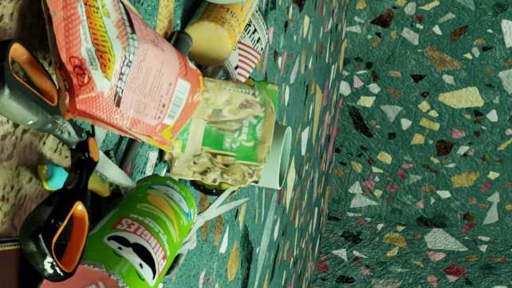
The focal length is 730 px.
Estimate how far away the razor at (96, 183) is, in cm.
55.2
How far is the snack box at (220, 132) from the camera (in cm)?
82.1
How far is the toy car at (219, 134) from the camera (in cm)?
90.2
